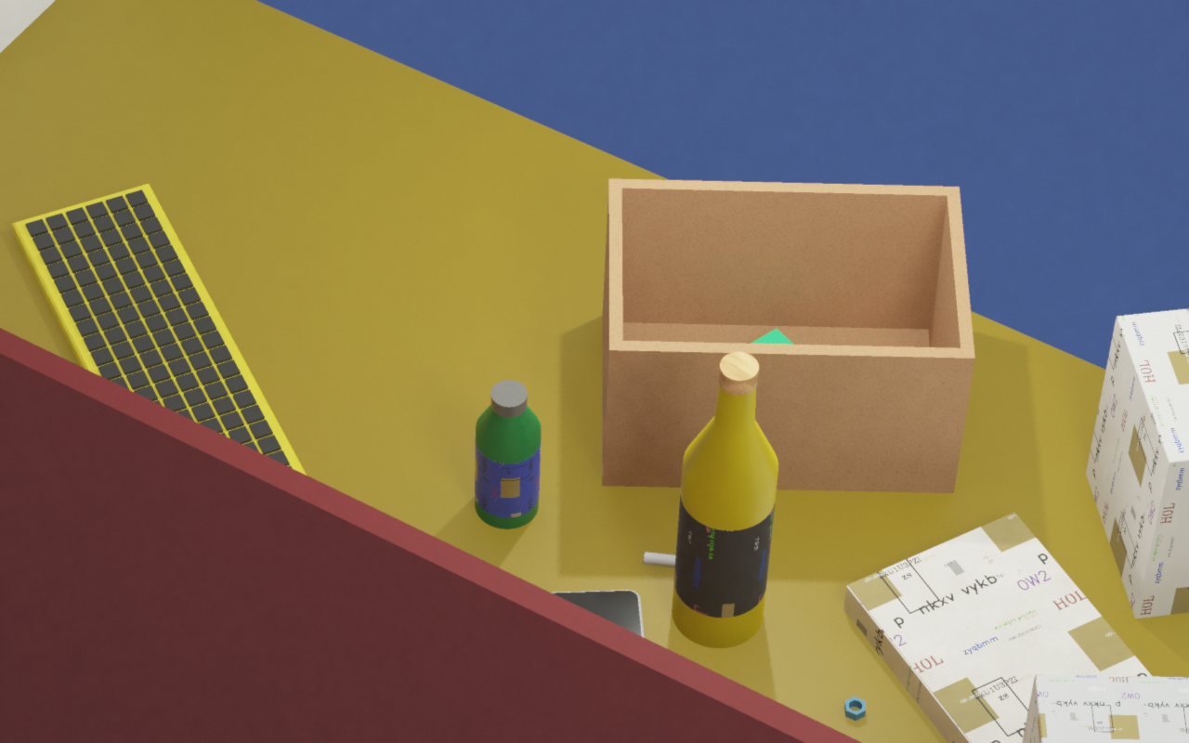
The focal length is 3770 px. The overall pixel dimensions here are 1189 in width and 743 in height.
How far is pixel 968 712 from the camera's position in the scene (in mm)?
3022

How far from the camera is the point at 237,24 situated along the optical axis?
141.42 inches

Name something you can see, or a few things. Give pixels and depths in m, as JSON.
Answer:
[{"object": "bottle", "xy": [725, 517], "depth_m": 2.977}]

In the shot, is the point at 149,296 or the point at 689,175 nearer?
the point at 149,296

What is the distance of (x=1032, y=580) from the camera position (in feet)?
10.229

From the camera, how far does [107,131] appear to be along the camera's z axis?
3488mm

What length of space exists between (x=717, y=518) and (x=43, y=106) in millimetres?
884

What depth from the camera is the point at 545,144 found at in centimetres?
349.5

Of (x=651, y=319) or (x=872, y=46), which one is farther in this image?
(x=872, y=46)

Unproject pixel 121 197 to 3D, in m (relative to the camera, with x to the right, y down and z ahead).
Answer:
(-0.427, -0.157, 3.406)

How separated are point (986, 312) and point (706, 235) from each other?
1158 millimetres

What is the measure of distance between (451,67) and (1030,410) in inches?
58.69

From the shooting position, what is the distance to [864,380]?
311.6 cm

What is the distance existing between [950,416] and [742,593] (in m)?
0.247

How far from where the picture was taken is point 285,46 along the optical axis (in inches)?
140.68

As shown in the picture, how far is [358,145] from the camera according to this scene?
348.6cm

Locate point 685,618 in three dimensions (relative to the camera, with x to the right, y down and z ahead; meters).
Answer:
(0.074, 0.202, 3.090)

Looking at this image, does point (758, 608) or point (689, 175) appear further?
point (689, 175)
